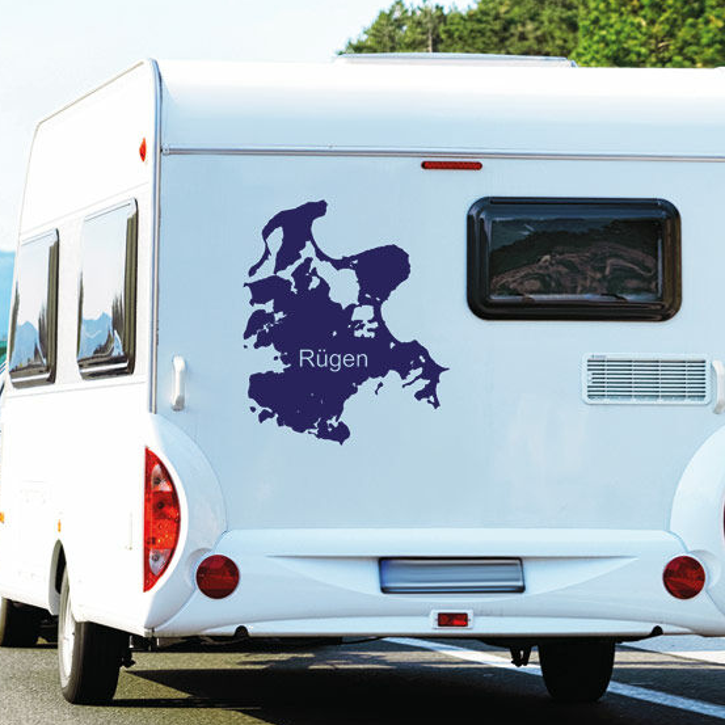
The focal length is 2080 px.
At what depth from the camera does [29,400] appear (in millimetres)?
11361

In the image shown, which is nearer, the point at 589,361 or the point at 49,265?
the point at 589,361

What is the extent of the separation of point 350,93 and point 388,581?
2151 millimetres

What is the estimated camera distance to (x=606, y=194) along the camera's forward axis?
362 inches

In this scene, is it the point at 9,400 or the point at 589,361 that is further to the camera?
the point at 9,400

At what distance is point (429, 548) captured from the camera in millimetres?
8973

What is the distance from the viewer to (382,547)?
8928mm

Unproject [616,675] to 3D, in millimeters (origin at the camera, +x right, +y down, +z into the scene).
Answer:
(1437, 1770, 11762)

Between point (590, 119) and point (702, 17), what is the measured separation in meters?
65.7

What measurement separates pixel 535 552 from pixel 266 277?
1.67m

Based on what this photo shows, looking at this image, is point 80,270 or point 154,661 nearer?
point 80,270

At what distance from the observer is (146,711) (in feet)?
33.1

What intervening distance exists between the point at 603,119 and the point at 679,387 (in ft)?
4.06

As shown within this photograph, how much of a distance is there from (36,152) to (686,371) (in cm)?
423

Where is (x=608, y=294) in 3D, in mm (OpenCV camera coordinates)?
(1087, -301, 9183)

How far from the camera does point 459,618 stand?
29.3ft

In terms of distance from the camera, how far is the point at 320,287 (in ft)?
29.7

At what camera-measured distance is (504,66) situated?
9672 millimetres

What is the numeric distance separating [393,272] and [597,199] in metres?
0.96

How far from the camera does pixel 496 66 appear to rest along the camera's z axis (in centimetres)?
967

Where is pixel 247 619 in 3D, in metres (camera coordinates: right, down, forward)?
(-0.49, 1.09, 8.85)
